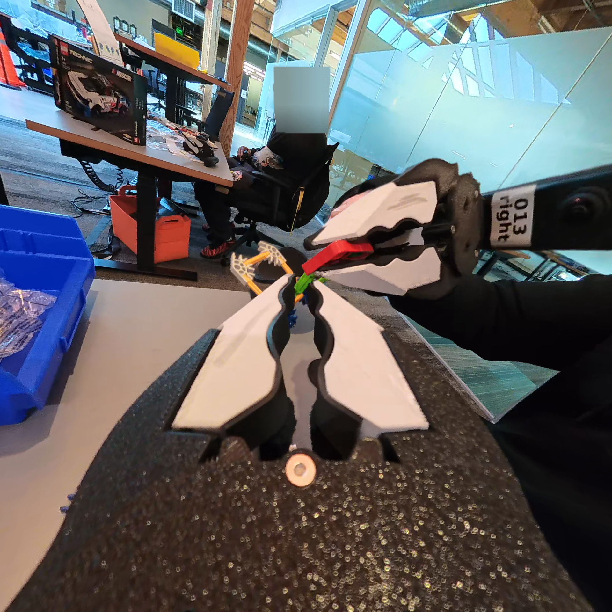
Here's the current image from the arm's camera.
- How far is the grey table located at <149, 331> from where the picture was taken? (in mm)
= 337
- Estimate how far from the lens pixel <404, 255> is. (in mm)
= 162
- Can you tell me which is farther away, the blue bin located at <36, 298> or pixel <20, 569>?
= blue bin located at <36, 298>
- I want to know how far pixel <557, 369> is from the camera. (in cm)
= 36.7
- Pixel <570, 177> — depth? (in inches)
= 5.8
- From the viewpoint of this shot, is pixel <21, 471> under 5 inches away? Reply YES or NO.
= NO
